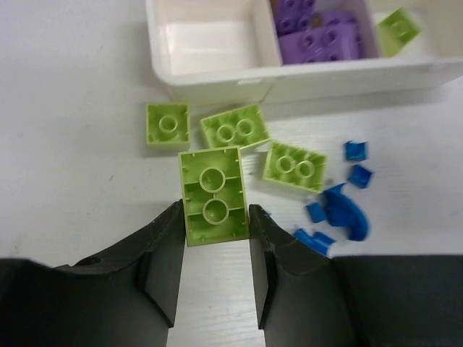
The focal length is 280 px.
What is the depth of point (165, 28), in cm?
23.6
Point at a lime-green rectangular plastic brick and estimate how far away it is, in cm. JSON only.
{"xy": [211, 173], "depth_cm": 14.9}
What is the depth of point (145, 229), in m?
0.103
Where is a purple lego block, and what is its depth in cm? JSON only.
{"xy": [330, 43], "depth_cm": 20.1}
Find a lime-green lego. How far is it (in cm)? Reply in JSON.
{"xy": [240, 126], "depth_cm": 22.2}
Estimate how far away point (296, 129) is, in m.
0.246
